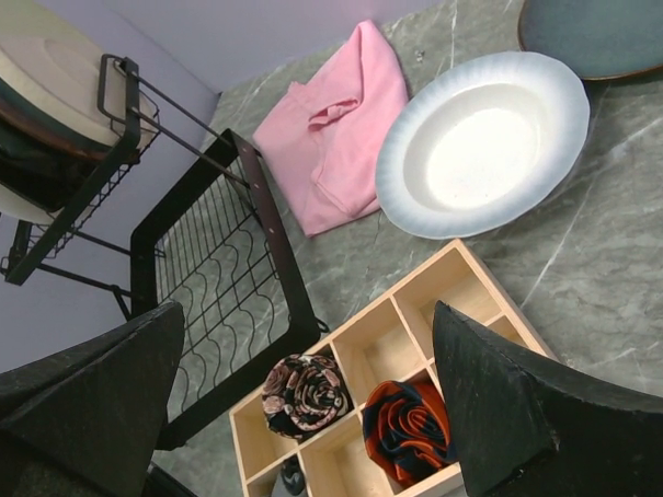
To slide the round white plate at [483, 142] to the horizontal centre of the photo, which way should it move, left or right? -> Left
If we cropped this photo down to only its right half, would the round white plate at [483, 142] still be in it? -> Yes
